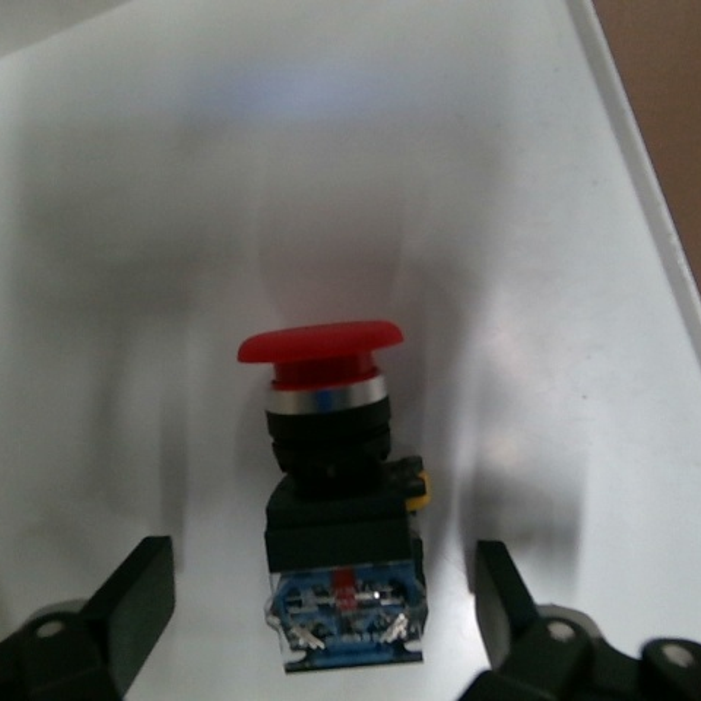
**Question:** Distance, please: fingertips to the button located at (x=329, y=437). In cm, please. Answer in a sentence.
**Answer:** Distance from the claw tips to the button located at (x=329, y=437) is estimated at 5.4 centimetres.

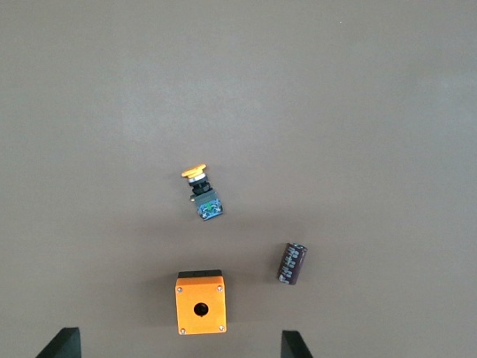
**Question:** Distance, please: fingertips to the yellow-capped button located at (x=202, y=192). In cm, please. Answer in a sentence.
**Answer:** Distance from the claw tips to the yellow-capped button located at (x=202, y=192) is estimated at 36.4 centimetres.

